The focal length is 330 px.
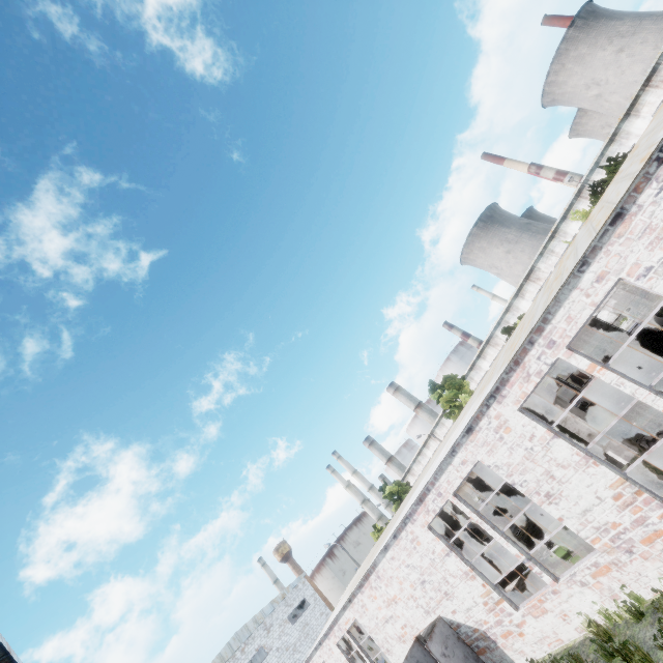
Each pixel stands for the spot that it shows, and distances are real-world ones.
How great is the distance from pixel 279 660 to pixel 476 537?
2851 centimetres

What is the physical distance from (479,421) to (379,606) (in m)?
10.7

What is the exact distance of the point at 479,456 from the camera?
9.34 meters

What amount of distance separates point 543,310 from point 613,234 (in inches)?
73.7

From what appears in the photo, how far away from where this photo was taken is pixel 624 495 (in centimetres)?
729

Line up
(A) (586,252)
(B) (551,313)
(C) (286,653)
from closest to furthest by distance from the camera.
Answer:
1. (A) (586,252)
2. (B) (551,313)
3. (C) (286,653)

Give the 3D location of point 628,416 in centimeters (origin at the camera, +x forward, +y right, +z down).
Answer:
(1506, 1349, 388)

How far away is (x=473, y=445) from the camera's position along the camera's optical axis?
9.36 meters

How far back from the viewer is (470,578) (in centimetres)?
1059

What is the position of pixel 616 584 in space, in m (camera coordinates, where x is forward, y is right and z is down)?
(7.84, 6.75, 5.99)

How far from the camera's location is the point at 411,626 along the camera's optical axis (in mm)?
13070

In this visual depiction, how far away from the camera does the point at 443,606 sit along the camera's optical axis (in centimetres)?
1167

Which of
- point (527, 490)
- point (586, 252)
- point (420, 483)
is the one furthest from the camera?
point (420, 483)

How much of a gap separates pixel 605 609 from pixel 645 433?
6.88m

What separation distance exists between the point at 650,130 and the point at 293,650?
49.9 metres

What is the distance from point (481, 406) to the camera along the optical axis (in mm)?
8930

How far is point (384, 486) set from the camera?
3531cm

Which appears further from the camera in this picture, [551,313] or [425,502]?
[425,502]

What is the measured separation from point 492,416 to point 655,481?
345cm

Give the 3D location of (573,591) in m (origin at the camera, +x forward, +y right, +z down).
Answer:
(8.55, 6.24, 6.69)

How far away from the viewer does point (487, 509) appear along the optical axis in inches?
1014

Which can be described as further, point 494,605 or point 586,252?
point 494,605

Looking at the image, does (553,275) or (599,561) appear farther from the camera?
(553,275)
